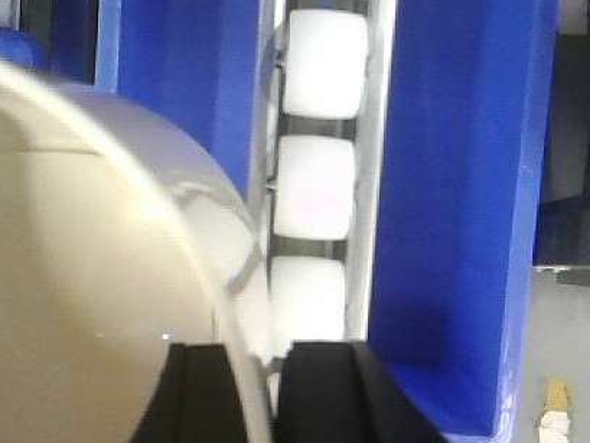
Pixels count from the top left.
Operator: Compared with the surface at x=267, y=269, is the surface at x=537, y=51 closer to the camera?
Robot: no
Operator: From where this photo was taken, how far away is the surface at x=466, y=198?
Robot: 66.6 centimeters
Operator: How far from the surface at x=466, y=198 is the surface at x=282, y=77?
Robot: 49.2 centimeters
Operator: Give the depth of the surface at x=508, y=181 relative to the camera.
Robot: 57.5 centimeters
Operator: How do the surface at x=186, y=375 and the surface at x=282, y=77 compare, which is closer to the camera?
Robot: the surface at x=186, y=375
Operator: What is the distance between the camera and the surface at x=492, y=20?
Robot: 62.5 centimeters
